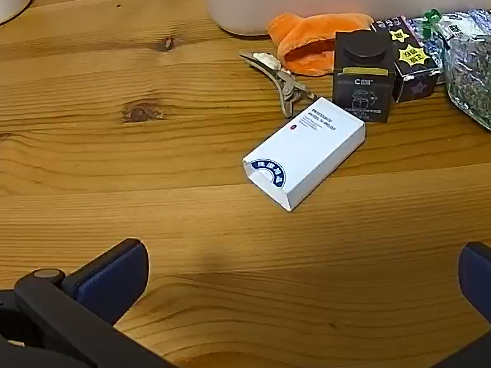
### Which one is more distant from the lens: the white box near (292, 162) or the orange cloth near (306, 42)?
the orange cloth

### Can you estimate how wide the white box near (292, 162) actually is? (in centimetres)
3.4 cm

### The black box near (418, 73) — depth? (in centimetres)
26.3 cm

